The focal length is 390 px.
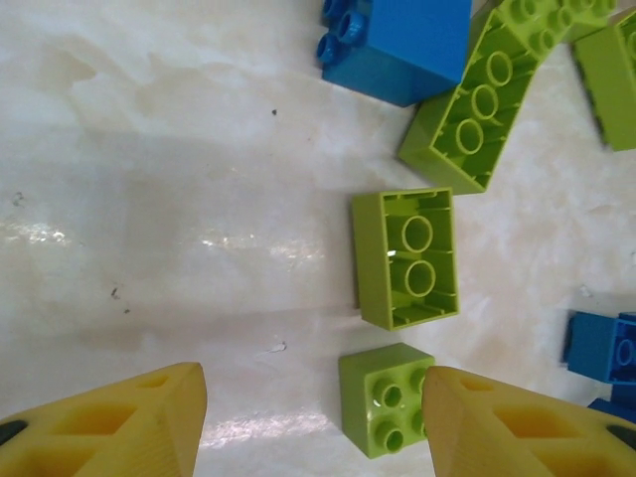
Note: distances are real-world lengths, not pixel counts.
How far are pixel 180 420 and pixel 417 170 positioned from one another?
0.13m

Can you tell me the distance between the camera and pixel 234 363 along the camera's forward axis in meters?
0.14

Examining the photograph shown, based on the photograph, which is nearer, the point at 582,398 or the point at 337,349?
the point at 337,349

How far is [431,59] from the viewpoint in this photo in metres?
0.13

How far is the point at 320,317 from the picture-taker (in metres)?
0.15

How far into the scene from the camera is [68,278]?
11.4 cm

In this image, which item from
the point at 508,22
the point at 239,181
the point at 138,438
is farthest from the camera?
the point at 508,22

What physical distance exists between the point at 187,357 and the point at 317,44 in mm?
120

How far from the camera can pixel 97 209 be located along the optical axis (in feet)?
0.38

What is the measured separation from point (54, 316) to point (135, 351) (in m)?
0.03

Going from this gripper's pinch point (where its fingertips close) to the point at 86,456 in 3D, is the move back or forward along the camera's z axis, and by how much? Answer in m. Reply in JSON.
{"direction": "back", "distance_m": 0.036}

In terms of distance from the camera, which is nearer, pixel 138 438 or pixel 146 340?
pixel 138 438

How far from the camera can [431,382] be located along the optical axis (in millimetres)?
87

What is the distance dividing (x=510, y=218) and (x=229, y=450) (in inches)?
6.28

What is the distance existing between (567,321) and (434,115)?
144 millimetres

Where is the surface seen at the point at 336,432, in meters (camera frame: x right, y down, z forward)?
(0.010, 0.075, 0.153)

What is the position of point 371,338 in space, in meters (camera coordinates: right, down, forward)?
(0.024, 0.039, 0.158)

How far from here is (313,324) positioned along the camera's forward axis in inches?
5.78

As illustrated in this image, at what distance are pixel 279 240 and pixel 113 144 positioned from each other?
0.06m

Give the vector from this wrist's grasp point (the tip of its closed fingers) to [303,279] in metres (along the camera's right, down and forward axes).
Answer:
(-0.004, -0.020, 0.051)

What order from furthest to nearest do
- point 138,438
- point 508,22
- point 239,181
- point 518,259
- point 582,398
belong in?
point 582,398 > point 518,259 > point 508,22 > point 239,181 > point 138,438

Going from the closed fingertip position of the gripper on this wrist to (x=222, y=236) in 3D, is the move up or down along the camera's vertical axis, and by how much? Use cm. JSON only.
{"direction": "up", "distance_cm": 3.6}

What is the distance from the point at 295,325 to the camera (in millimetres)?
144

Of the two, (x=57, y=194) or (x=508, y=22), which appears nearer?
(x=57, y=194)

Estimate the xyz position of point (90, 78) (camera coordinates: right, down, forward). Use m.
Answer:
(-0.065, -0.048, 0.114)

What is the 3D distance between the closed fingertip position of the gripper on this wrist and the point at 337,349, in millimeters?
59

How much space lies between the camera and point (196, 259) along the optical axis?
0.13m
